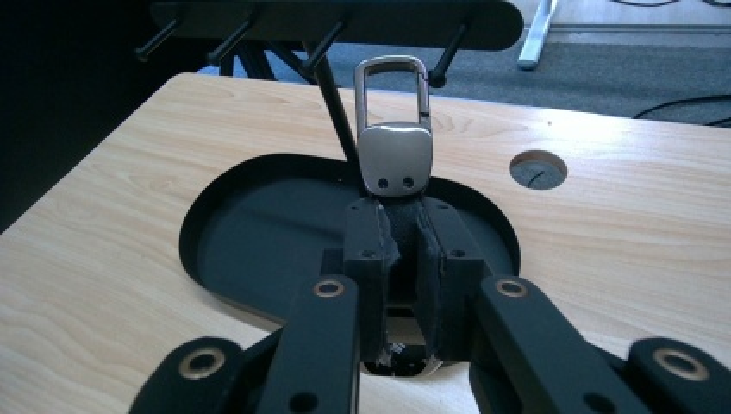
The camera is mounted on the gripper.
Operator: Seen from the camera, which is farther off, the black oval tray at [259, 233] or pixel [240, 37]?
Robot: the black oval tray at [259, 233]
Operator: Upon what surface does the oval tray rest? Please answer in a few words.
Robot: On a wooden tabletop.
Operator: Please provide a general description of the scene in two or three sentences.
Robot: A black gripper holds a shiny metal clip above a light wood-coloured tabletop. Behind it stand a black oval tray and a black rack with several pegs. A round hole is visible in the tabletop to the right, and a grey floor with dark cables can be seen in the background.
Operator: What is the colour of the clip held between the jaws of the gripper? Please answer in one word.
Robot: Silver
